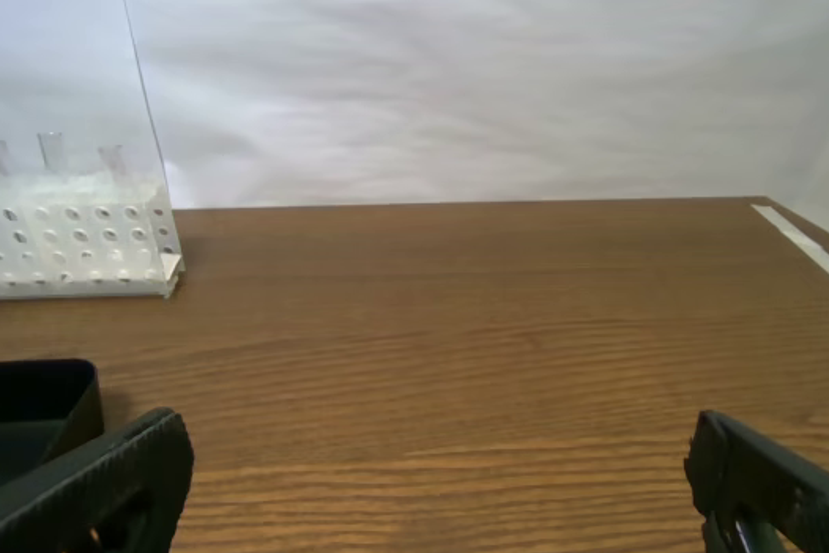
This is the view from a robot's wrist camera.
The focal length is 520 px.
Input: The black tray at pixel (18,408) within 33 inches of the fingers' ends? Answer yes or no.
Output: yes
